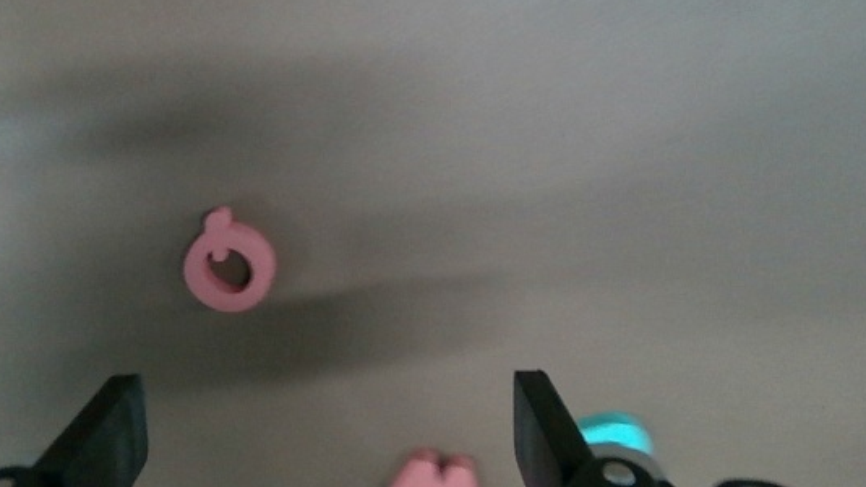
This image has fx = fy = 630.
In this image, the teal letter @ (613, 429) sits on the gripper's right.
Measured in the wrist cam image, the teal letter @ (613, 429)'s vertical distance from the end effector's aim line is five centimetres down.
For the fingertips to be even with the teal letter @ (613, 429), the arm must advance six centimetres.
